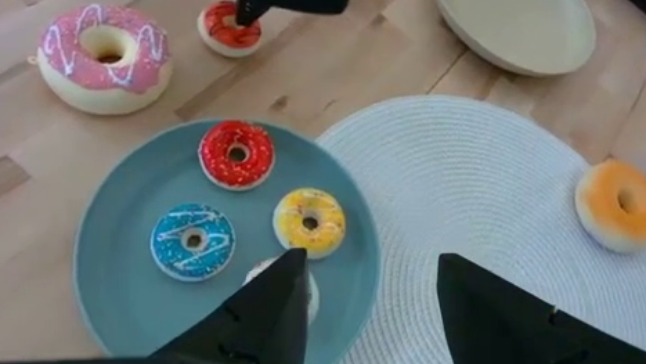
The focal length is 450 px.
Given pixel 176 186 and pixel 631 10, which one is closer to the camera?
pixel 176 186

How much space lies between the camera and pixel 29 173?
0.295 m

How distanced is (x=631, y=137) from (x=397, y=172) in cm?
29.6

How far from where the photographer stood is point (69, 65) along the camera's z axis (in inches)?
11.83

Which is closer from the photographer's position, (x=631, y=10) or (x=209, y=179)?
(x=209, y=179)

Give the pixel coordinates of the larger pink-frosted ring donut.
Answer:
[107,56]

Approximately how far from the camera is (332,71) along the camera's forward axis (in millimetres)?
396

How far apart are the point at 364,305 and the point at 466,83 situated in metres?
0.251

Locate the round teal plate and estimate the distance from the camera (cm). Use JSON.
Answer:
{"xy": [129, 291], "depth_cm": 27.6}

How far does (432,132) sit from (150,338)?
275mm

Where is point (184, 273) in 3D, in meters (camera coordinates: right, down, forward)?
(-0.085, 0.056, 0.278)

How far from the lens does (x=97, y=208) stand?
0.935 ft

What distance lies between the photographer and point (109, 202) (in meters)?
0.290

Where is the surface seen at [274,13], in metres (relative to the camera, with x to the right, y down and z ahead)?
(-0.043, -0.152, 0.406)

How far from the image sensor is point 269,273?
9.0 cm

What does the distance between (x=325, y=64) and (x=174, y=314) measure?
0.240 m

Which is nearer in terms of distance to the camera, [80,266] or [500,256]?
[80,266]

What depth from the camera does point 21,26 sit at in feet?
1.097

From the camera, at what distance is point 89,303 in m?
0.263
